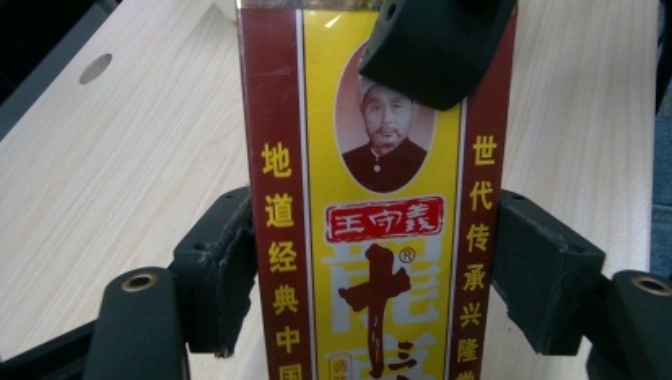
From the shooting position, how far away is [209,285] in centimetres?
6.7

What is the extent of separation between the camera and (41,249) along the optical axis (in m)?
0.28

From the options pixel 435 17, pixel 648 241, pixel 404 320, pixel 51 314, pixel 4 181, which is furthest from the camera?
pixel 4 181

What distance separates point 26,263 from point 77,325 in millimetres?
97

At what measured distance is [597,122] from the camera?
0.16 meters

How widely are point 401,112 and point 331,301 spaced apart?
45mm

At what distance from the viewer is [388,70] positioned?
6.4 cm

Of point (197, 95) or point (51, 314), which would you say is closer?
point (51, 314)

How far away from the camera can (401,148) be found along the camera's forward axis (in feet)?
0.25

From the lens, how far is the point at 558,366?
119 mm

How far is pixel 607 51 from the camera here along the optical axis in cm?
17.6

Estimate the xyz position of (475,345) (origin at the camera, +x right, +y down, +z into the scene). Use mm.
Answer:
(36, 40, 90)

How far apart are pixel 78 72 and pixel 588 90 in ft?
1.71

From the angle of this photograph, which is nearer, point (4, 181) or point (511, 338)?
point (511, 338)

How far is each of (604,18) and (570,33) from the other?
0.02 m

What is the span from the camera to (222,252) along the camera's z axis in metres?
0.07

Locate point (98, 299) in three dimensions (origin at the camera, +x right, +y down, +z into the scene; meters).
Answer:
(-0.153, 0.071, 0.228)

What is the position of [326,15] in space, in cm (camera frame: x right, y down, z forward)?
(-0.2, -3.3, 6.7)

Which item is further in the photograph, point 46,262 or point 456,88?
point 46,262

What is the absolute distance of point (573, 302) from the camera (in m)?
0.07

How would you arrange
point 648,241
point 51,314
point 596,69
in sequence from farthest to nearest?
point 51,314 → point 596,69 → point 648,241

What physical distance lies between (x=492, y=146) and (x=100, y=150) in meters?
0.35
